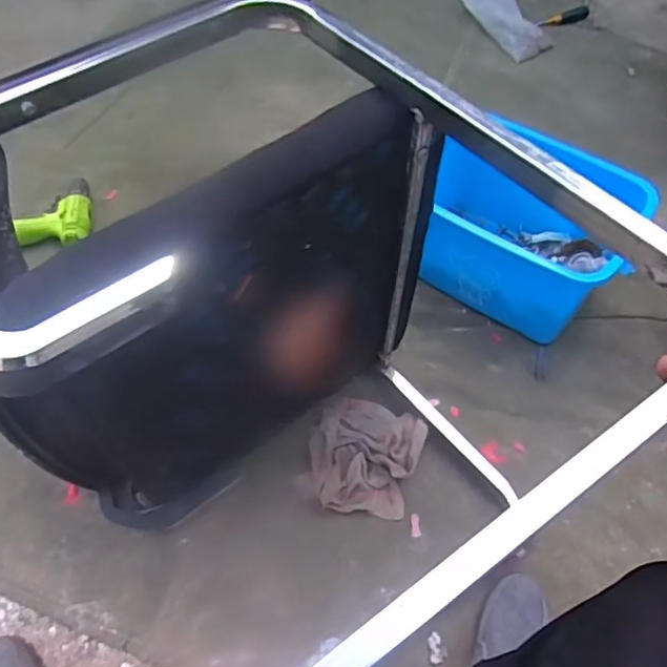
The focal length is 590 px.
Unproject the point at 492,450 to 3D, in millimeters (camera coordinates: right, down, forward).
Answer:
(254, 187, 930)

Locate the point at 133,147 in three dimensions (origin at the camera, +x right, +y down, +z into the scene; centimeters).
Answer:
(-46.1, -42.7, 140.9)

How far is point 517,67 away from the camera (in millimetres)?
1548

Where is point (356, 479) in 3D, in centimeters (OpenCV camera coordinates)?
(3.5, 22.2, 88.2)

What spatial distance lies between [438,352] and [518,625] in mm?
472

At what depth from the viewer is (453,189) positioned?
121.7 centimetres

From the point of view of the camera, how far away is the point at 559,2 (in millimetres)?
1721

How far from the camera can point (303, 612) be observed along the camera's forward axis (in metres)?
0.787

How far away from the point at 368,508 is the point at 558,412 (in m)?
0.360

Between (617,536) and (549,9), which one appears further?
(549,9)

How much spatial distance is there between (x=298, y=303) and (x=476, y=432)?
42.5 centimetres

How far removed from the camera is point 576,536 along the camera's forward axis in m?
0.857

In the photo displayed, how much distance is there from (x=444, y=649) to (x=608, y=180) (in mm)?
773

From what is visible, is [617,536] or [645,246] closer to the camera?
[645,246]

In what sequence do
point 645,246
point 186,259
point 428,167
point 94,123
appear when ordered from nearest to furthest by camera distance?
point 645,246 → point 186,259 → point 428,167 → point 94,123

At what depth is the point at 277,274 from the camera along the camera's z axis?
616 millimetres

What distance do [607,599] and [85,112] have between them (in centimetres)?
134.2

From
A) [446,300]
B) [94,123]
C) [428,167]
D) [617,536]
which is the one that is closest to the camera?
[428,167]

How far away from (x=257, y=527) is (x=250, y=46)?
115.4 cm

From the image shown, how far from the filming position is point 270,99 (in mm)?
1523

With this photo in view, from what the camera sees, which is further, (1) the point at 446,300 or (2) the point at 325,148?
(1) the point at 446,300

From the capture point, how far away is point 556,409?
971mm

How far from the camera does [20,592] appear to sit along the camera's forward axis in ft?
2.651
